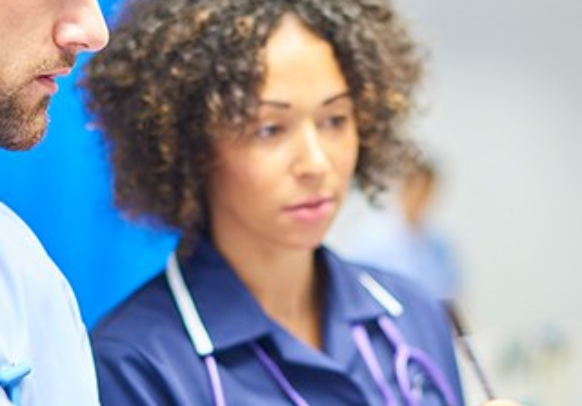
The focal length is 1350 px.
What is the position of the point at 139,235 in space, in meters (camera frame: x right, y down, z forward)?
(-0.22, 0.05, 1.98)

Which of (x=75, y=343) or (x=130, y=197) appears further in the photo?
(x=130, y=197)

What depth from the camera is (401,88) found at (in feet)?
5.71

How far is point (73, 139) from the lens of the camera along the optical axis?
6.23 feet

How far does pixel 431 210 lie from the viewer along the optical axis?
21.1 ft

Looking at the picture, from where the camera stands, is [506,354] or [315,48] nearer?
[315,48]

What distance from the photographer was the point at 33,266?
1240mm

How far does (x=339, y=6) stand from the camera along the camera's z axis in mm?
1650

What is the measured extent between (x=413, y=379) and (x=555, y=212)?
510 cm

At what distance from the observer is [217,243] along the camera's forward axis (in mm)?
1599

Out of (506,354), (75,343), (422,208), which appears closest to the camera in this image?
(75,343)

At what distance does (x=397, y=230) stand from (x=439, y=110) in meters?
1.24

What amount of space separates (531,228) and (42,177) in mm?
4990

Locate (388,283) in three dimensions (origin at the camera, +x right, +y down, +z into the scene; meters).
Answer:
(0.12, 0.10, 1.70)

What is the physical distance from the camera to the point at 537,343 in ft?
14.5

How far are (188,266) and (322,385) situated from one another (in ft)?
0.69

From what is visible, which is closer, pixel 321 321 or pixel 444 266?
pixel 321 321

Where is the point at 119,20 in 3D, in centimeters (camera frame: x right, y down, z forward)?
(-22, -23, 171)

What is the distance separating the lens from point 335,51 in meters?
1.63

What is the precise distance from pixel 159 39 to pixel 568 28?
5.18 m

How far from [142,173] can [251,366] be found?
0.98ft

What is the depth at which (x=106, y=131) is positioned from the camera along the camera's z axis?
1.69m

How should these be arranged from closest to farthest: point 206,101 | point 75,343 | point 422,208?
point 75,343 < point 206,101 < point 422,208
